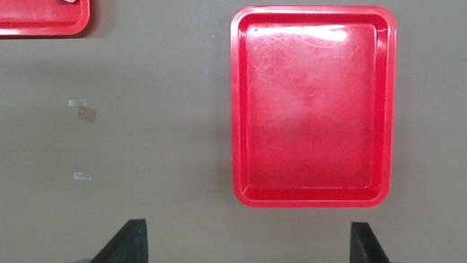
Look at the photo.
Does the end effector need a leftward or rightward shift to align with the tray @ 313,66? Answer in JSON.
Answer:
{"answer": "right"}
How far forward until the jaws are level with the tray @ 313,66? Give it in millimeters. No need to be exact. Answer in JSON.
Answer:
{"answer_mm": 429}
Tell me whether the hand should shift up or down, as the wrist camera sees it, to point at the tray @ 313,66. Answer in JSON.
Answer:
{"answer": "up"}
